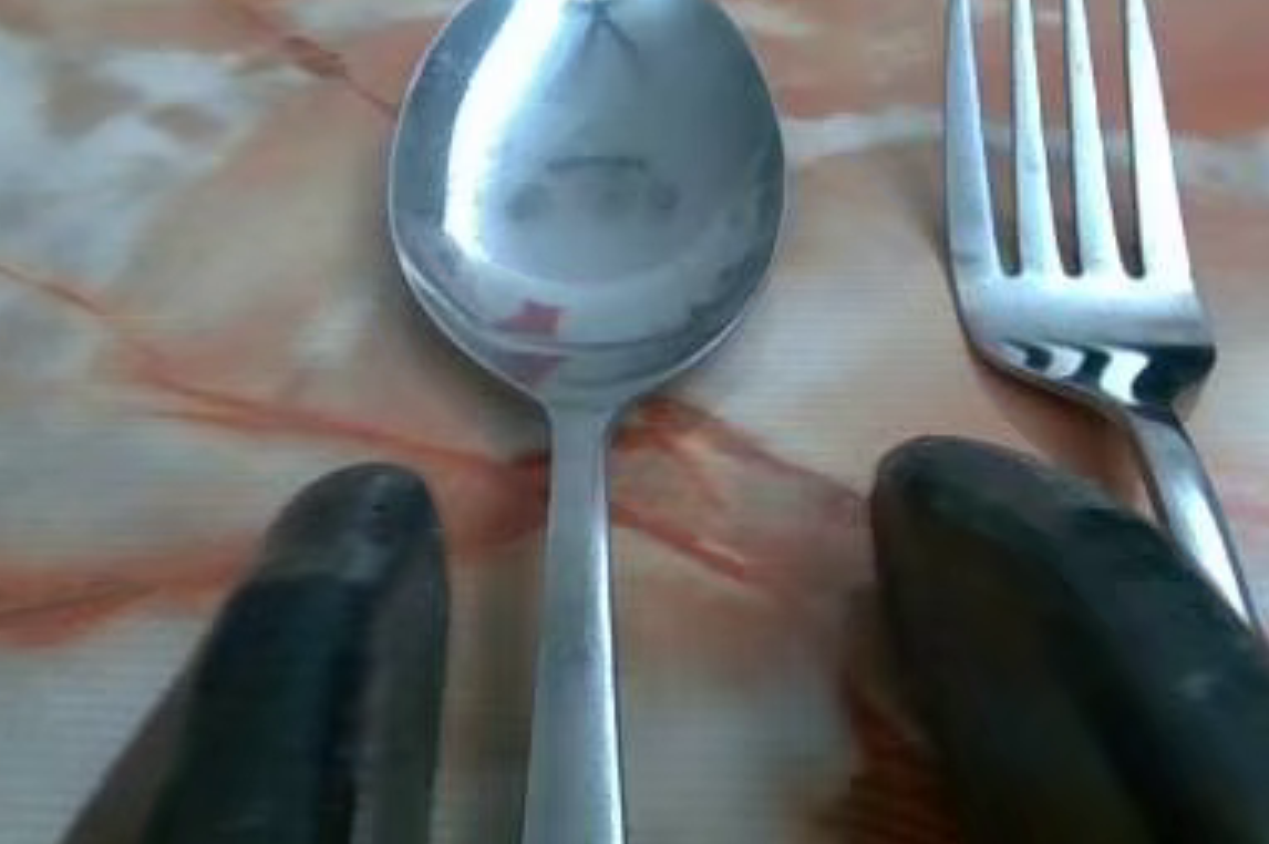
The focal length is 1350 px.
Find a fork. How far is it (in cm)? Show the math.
Location: (1104, 333)
Edges: (968, 332), (1193, 286)
Apparent size = √((1193 − 968)² + (332 − 286)²) = 230 px
Actual size ≈ 2.3 cm
Depth = focal length × actual size ÷ apparent size = 1350 × 2.3 ÷ 230 = 13.5 cm
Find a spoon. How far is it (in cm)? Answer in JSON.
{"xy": [586, 151], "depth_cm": 13.8}
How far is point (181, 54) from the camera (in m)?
0.178
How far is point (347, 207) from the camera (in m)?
0.152
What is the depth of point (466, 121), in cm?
14.1
